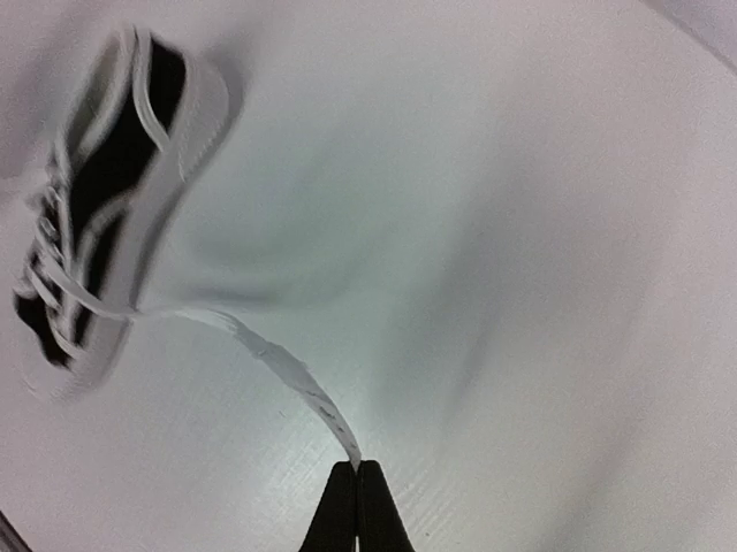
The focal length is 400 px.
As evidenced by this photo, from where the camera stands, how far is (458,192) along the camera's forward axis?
8.08 inches

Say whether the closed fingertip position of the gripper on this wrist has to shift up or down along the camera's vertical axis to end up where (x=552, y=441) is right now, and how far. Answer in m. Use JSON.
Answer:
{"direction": "down", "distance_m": 0.038}

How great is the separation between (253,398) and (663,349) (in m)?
0.240

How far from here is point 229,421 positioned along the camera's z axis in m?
0.210

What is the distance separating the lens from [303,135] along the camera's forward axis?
0.219 meters

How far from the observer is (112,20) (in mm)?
257

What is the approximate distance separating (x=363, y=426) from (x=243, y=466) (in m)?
0.077

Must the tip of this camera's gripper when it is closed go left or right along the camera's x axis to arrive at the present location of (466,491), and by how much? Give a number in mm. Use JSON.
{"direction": "right", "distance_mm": 59}

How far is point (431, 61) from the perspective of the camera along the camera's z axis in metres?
0.214

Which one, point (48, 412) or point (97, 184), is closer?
point (97, 184)

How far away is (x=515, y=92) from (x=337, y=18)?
125 millimetres

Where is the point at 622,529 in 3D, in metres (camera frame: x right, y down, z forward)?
(0.163, 0.158, 0.174)

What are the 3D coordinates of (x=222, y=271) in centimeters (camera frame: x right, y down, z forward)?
(-7.9, -0.3, 21.8)

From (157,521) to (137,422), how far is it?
7.3cm

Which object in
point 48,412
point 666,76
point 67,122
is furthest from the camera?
point 48,412

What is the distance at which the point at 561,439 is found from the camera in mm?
186

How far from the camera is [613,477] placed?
179 millimetres

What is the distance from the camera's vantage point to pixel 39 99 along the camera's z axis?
0.853ft

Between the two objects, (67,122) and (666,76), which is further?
(666,76)

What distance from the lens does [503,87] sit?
207 mm

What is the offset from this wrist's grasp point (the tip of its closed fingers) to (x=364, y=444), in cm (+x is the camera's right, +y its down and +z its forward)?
(0.3, 3.8, 10.6)

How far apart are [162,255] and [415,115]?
0.173 metres

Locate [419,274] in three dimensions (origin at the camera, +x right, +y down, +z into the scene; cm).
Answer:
(3.1, -0.1, 20.4)

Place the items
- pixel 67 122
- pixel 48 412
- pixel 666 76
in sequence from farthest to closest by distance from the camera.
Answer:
pixel 48 412 → pixel 666 76 → pixel 67 122

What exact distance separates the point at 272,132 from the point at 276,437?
177mm

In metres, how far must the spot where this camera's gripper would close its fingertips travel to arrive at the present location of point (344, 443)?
0.114
